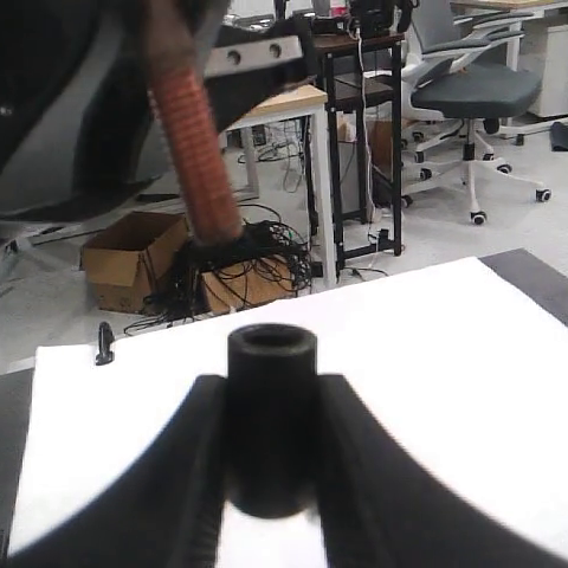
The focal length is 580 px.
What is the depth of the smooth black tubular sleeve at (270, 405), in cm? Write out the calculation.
True size ≈ 3.6 cm
Edges: (270, 323), (270, 518)
Size in pixels = 518 − 323 = 195 px
Depth = focal length × true size ÷ size in pixels = 580 × 3.6 ÷ 195 = 10.7 cm
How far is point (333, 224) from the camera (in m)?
2.02
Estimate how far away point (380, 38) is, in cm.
196.5
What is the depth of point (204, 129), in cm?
10.0
